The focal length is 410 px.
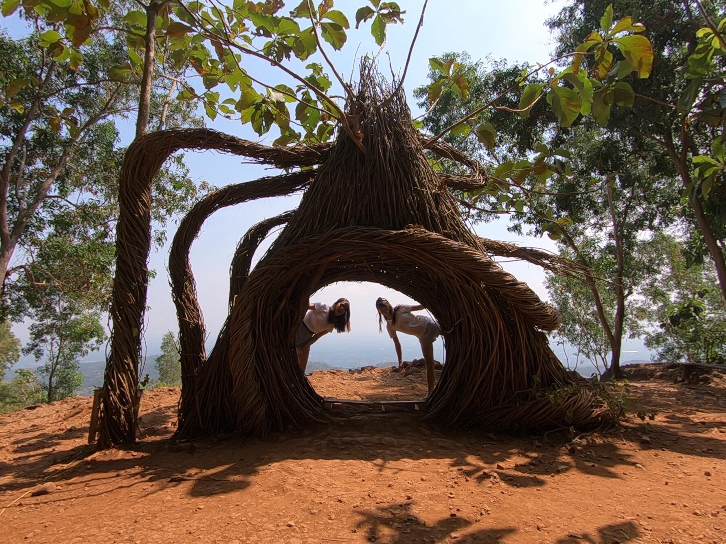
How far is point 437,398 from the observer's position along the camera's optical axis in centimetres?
357

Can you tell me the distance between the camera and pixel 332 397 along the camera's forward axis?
15.6 ft

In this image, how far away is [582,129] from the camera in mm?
8953

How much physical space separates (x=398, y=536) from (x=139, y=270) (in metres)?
2.56

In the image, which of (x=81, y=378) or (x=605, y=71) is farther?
(x=81, y=378)

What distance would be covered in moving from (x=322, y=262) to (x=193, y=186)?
5866 millimetres

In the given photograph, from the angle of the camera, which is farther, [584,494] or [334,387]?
[334,387]

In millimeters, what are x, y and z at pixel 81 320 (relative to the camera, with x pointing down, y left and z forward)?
(1342, 7894, 11402)

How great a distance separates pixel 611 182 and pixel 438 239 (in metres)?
7.28

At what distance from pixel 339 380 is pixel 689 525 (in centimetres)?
491

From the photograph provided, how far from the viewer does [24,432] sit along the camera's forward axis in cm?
379

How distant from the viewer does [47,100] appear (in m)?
7.29

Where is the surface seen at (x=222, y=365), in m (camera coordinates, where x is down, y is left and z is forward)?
(0.71, 1.07, 3.12)

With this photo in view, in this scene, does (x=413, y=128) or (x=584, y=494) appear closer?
(x=584, y=494)

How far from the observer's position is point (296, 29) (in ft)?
8.72

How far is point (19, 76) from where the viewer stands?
20.4 ft

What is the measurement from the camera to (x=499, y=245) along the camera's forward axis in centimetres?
393

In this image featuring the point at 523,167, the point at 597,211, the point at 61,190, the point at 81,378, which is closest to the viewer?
the point at 523,167

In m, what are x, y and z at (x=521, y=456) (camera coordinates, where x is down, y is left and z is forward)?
(1.17, -1.00, 2.66)

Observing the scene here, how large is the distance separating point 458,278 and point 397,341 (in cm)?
299

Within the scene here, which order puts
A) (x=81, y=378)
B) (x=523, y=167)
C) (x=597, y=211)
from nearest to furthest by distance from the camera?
(x=523, y=167)
(x=597, y=211)
(x=81, y=378)

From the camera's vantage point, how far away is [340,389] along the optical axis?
17.9ft

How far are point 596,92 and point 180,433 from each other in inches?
145
